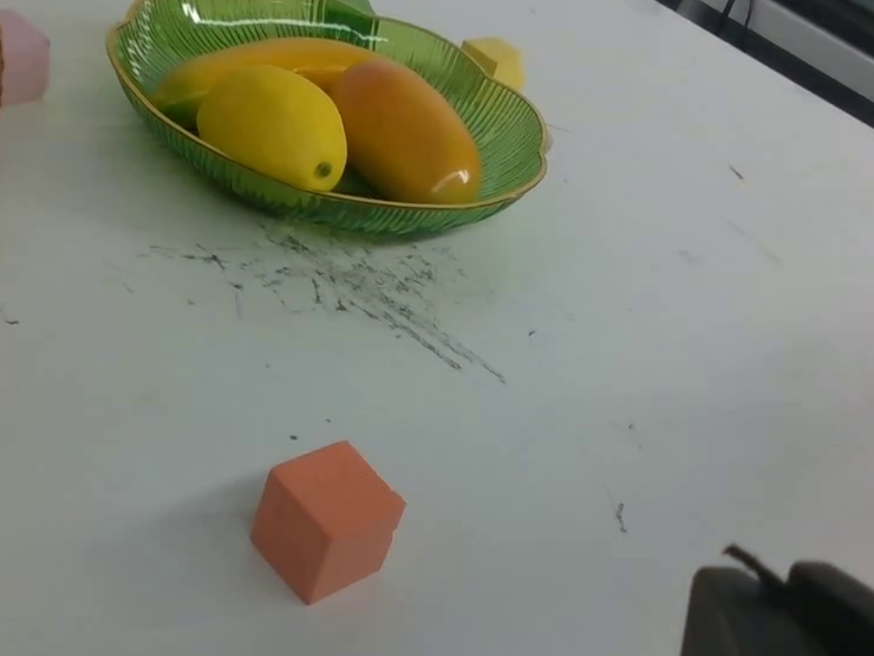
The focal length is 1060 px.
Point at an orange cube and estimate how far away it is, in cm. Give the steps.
Pixel: (326, 518)
Opposite edges: (271, 568), (377, 473)
Size in pixels = sqrt((377 - 271)**2 + (568 - 473)**2) = 142 px
Physical size ~ 4.8 cm
Distance = focal length * physical size / size in pixels = 1060 * 4.8 / 142 = 35.8 cm
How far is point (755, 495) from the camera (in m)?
0.491
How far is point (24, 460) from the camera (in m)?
0.371
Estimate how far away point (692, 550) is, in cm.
45.4
